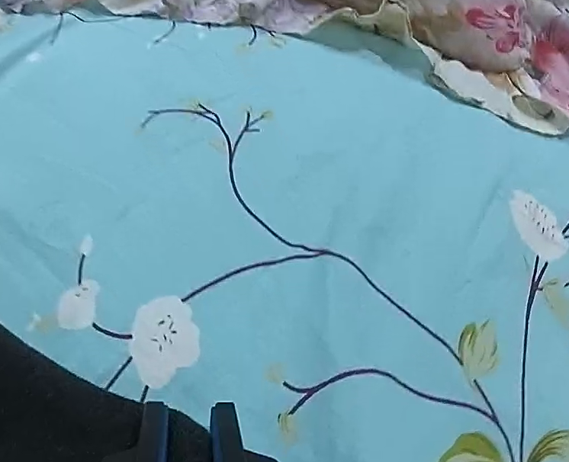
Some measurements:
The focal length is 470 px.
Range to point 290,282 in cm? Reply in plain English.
16.2 centimetres from the camera.

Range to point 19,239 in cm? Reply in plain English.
16.9 centimetres from the camera.

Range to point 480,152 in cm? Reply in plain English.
21.3 centimetres from the camera.

